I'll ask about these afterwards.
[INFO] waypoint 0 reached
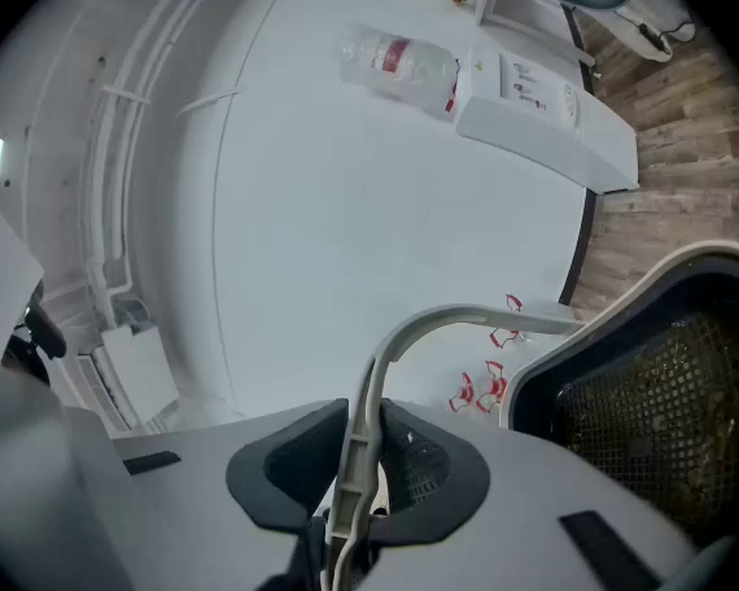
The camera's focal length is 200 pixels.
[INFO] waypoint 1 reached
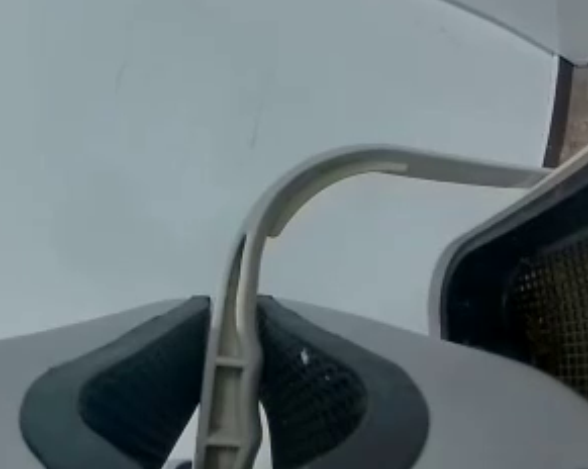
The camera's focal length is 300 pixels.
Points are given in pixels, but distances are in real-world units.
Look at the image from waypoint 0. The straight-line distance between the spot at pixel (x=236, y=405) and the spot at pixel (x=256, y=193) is 167.2 cm.
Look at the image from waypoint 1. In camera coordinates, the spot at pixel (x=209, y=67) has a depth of 49.6 cm.
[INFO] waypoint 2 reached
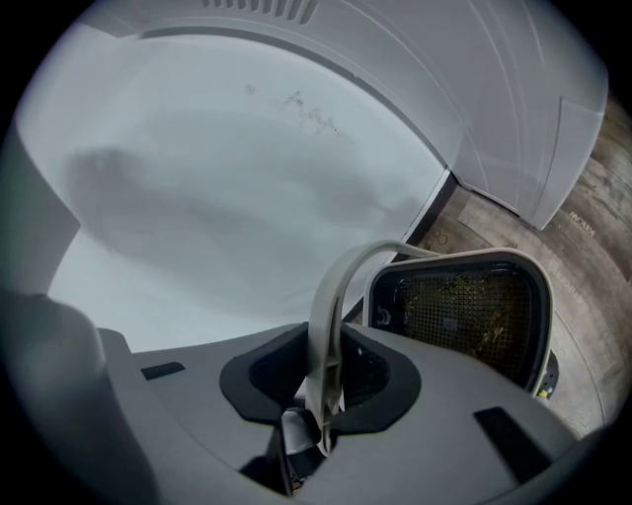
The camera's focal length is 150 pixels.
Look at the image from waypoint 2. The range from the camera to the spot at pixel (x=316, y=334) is 9.5 cm.
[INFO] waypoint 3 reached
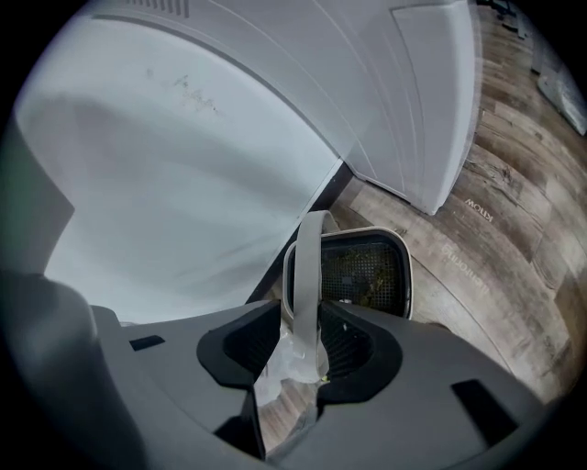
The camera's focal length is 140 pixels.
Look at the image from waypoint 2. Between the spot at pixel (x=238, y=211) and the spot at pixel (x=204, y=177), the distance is 7.5 cm.
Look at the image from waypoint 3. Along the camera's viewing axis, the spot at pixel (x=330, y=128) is 21.4 cm out.
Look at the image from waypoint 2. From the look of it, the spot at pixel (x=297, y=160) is 20.5 cm from the camera.
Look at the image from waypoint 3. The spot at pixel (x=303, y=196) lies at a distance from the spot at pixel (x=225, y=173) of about 20.7 cm.
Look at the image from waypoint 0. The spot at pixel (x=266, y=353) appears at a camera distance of 111.9 cm.
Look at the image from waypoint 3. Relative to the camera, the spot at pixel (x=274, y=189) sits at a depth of 32.0 cm.
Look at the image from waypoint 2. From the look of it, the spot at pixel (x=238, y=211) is 22.4 cm from the camera.
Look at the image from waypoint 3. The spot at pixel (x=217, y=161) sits 22.2 cm from the camera.
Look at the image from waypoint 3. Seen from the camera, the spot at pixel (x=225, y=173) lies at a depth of 24.3 cm.
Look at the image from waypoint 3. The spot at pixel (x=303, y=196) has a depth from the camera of 37.5 cm.
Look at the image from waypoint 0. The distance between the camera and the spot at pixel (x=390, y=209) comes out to 81.1 cm.
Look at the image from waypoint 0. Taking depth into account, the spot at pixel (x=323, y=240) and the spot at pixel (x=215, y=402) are 188.6 cm apart.
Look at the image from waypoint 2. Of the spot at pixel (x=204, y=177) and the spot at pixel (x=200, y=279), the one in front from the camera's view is the spot at pixel (x=204, y=177).
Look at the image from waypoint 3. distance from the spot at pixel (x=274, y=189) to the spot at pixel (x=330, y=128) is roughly 17.9 cm
